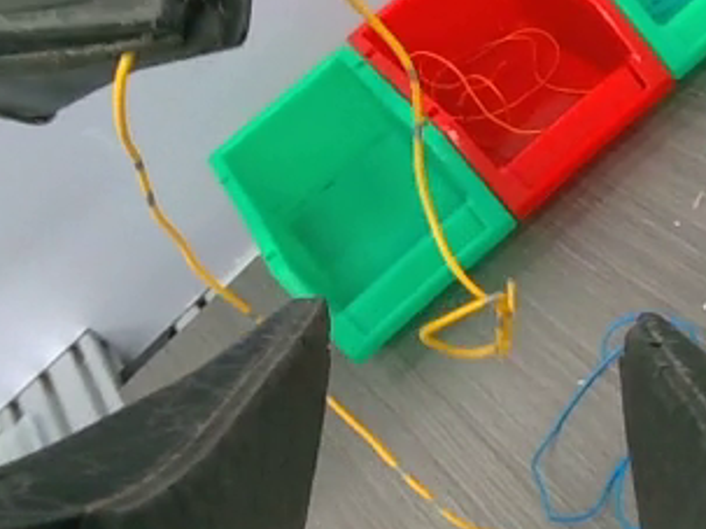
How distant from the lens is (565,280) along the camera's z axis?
1.623 feet

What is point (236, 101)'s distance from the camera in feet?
2.220

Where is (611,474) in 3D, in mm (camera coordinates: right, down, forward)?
(121, 99, 420)

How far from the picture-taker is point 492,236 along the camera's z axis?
50.1 cm

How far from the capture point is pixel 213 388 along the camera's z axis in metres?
0.110

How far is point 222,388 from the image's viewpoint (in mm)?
110

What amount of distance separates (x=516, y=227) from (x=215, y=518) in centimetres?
45.7

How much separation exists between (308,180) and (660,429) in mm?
533

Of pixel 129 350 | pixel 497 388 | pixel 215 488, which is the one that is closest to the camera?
pixel 215 488

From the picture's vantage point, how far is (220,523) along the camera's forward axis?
97mm

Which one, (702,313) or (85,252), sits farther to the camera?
(85,252)

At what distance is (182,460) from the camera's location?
8.8cm

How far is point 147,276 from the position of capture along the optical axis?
2.360 feet

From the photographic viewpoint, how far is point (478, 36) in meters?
0.620

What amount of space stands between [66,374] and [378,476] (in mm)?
303

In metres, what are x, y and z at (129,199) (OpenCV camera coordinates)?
(-0.158, -0.047, 0.681)

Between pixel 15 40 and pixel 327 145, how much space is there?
1.583 feet

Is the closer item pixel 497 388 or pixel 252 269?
pixel 497 388

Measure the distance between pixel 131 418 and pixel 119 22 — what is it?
2.51 inches

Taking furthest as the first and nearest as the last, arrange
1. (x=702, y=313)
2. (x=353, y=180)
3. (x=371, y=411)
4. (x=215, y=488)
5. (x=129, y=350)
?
(x=129, y=350) > (x=353, y=180) > (x=371, y=411) > (x=702, y=313) > (x=215, y=488)

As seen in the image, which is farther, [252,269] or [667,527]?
[252,269]

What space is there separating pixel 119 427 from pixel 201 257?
637 millimetres

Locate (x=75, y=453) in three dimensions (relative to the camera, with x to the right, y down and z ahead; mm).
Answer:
(-26, 18, 91)
